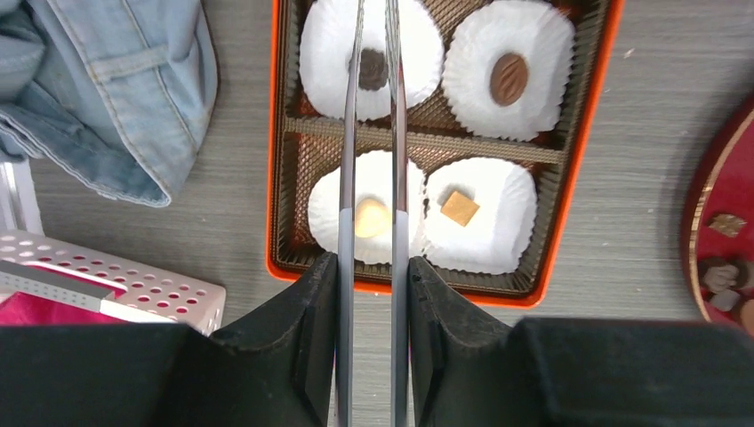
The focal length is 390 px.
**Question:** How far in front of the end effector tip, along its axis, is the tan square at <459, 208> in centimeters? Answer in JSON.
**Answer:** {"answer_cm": 11.0}

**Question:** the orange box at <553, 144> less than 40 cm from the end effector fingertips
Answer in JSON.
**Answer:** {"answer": true}

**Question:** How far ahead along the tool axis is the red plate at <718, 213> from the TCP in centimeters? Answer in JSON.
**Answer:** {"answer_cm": 11.4}

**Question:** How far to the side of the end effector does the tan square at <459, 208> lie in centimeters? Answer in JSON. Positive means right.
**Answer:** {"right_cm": 6.5}

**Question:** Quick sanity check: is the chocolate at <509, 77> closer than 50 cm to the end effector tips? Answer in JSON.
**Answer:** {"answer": true}

